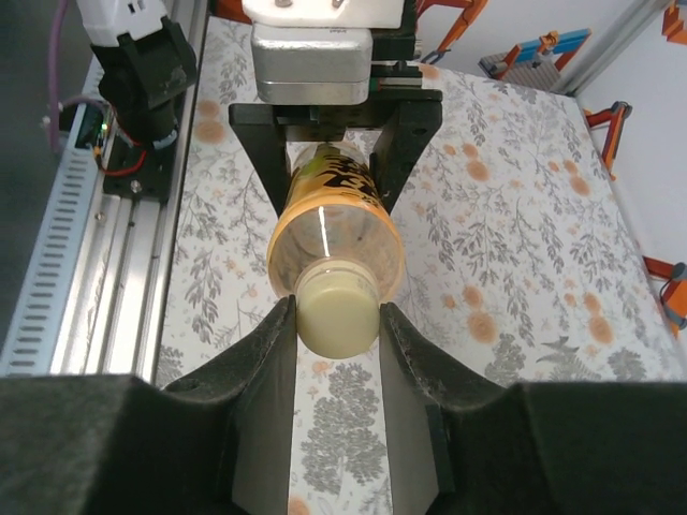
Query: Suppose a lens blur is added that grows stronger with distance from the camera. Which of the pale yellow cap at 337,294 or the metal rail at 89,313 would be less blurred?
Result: the pale yellow cap
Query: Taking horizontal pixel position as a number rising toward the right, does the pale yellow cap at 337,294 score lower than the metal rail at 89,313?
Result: no
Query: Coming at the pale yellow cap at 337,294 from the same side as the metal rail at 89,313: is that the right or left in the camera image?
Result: left
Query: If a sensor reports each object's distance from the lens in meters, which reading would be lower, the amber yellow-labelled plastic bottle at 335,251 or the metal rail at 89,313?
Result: the amber yellow-labelled plastic bottle
